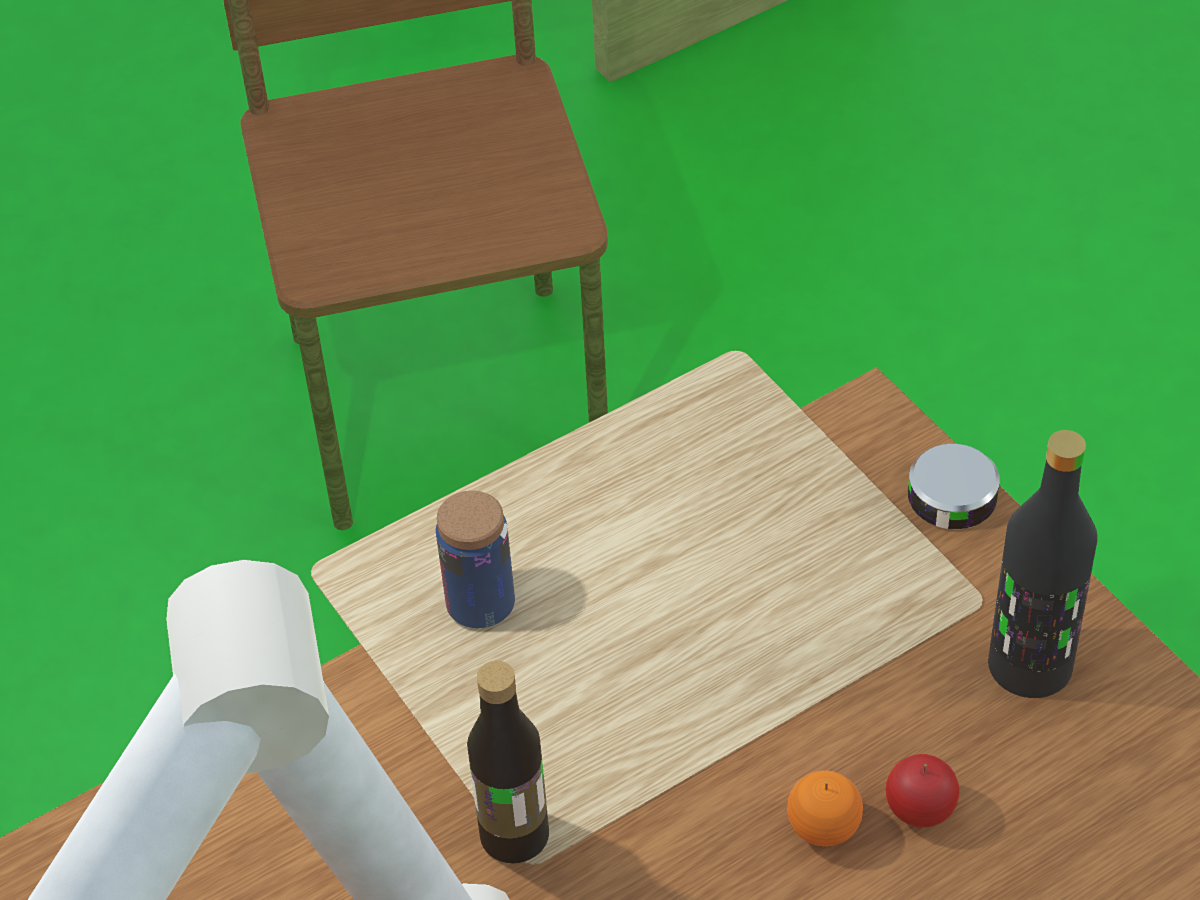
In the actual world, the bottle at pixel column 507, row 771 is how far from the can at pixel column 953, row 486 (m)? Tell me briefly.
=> Estimated: 0.57 meters.
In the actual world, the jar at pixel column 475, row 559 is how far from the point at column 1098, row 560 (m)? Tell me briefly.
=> Estimated: 1.45 meters.
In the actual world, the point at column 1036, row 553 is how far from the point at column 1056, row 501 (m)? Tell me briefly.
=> Estimated: 0.05 meters.
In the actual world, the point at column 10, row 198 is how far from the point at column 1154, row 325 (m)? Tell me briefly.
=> Estimated: 1.84 meters.
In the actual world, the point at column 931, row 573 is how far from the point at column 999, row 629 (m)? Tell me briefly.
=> Estimated: 0.14 meters.
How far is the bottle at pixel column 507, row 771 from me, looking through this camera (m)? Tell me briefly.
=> Roughly 1.93 meters.
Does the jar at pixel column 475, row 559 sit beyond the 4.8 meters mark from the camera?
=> No.
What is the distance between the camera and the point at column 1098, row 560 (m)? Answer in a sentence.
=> The camera is 3.32 meters from the point at column 1098, row 560.
